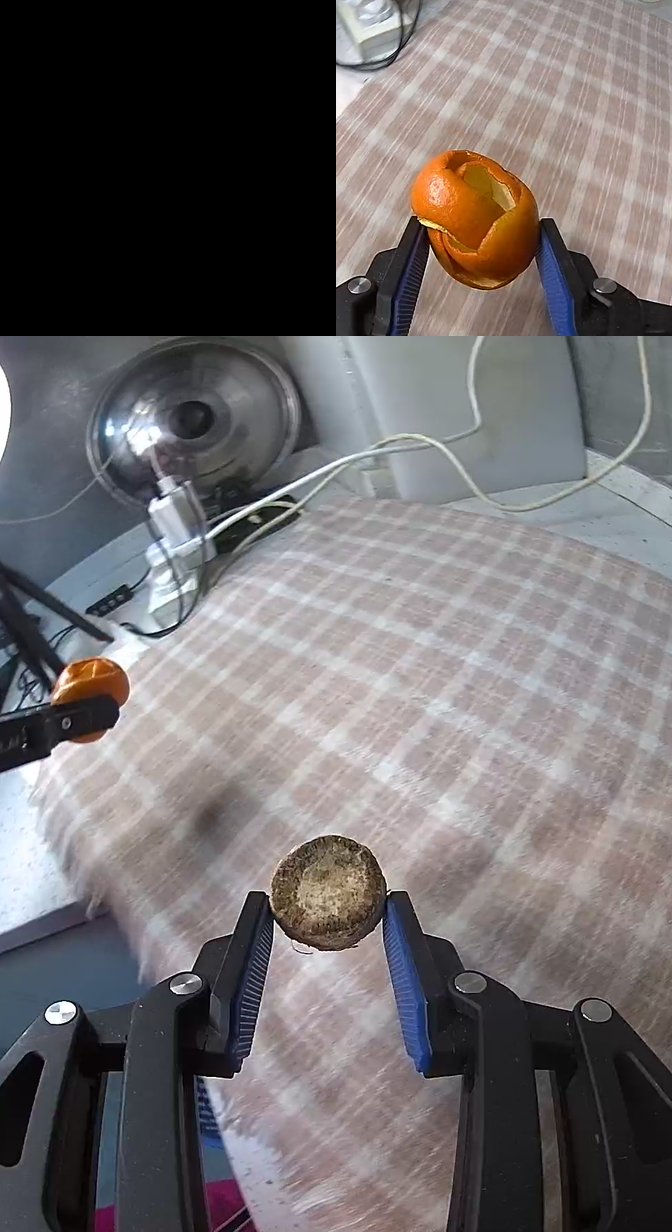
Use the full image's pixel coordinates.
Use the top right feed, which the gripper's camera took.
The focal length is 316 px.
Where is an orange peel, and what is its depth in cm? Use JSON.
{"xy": [475, 219], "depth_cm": 9.9}
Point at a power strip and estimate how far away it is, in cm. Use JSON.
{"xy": [371, 9], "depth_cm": 24.9}
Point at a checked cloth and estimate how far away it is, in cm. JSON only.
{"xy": [605, 110], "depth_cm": 25.6}
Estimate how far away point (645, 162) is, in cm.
23.2
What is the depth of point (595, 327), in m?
0.064
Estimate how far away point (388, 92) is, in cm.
24.3
